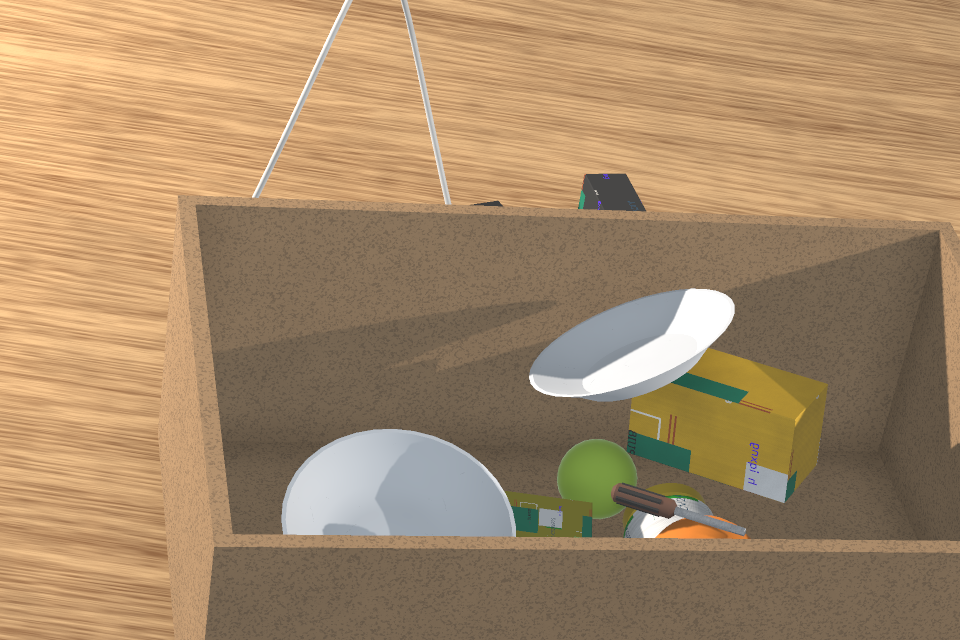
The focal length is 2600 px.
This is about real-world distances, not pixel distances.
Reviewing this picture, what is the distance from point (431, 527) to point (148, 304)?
1.433ft

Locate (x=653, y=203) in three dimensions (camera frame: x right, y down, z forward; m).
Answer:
(0.161, -0.108, 2.415)

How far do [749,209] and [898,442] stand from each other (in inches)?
15.99

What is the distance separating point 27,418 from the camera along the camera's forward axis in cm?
202.0

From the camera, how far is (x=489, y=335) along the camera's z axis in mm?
2006

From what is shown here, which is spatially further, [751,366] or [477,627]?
[751,366]

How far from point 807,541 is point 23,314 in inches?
30.02

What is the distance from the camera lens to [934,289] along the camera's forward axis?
79.53 inches

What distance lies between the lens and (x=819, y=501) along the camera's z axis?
81.36 inches

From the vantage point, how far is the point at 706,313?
1930mm

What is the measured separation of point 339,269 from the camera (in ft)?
6.395

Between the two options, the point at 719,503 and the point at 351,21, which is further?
the point at 351,21

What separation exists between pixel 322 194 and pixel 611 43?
45.4 centimetres

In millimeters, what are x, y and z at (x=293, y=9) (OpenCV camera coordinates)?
(-189, -315, 2633)

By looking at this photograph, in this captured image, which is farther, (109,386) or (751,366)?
(109,386)

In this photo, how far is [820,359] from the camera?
2068 mm

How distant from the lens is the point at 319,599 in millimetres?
1620
